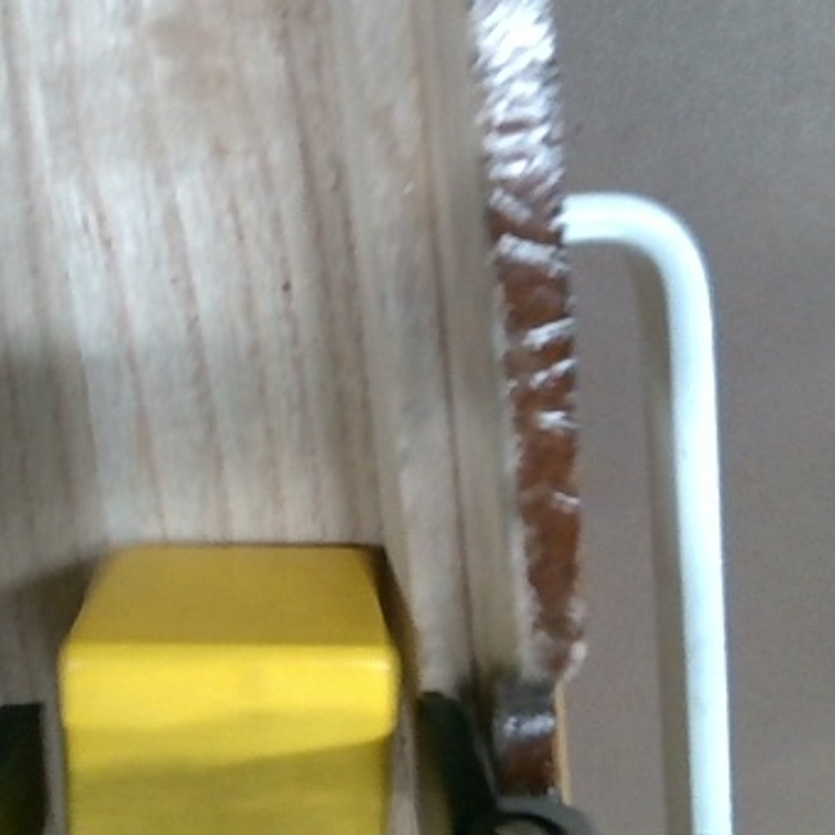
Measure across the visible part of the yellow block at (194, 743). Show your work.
Real size ≈ 4.8 cm
Edges: (62, 743), (390, 743)
Apparent size = 390 − 62 = 328 px
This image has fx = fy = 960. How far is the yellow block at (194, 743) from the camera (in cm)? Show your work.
Distance = focal length × real size / apparent size = 960 × 4.8 / 328 = 14.0 cm
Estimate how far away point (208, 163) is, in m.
0.176
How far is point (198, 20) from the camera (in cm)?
17.1
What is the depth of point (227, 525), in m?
0.186
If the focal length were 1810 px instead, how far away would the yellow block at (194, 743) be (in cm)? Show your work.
Distance = focal length × real size / apparent size = 1810 × 4.8 / 328 = 26.5 cm
